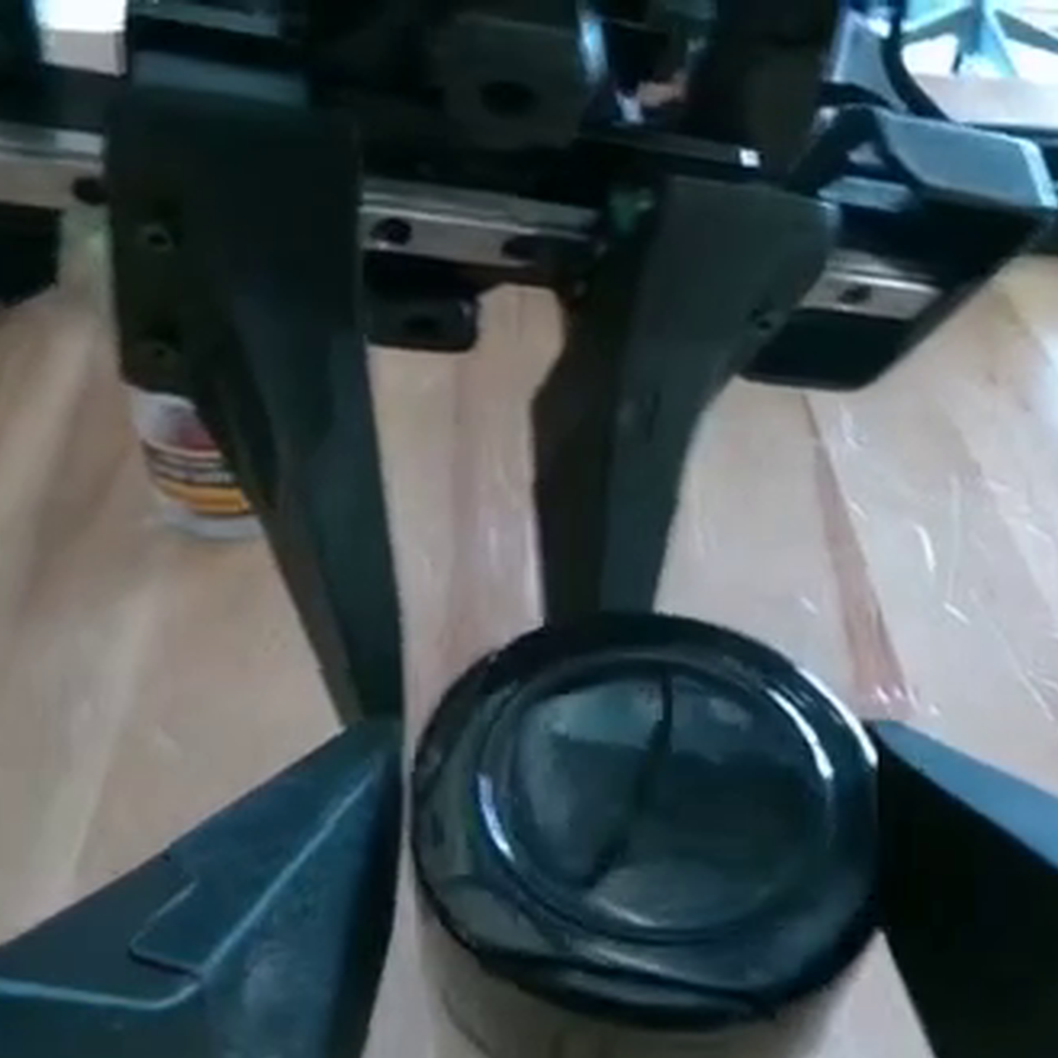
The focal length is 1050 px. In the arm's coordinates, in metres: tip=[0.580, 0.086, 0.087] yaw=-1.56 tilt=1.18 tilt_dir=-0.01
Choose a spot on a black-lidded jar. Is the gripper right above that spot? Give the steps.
Black-lidded jar: at (644, 844)
Going straight down, the gripper lands at: (638, 764)
Offset right in the image ≈ -0.002 m
Offset up in the image ≈ -0.016 m
Image right, in the arm's axes = (cos(yaw), sin(yaw)) = (cos(-1.56), sin(-1.56)) = (0.011, -1.000)
Image up, in the arm's axes = (-sin(yaw), cos(yaw)) = (1.000, 0.011)
Move = offset right × image right + offset up × image up = -0.002 × (0.011, -1.000) + (-0.016) × (1.000, 0.011) = (-0.016, 0.002) m
New position = tip + move = (0.580, 0.086) + (-0.016, 0.002) = (0.564, 0.088) m
Length of the move = √((-0.016)² + 0.002²) = 0.016 m
Lined up (within 0.02 m)? 0.016 < 0.02, so yes
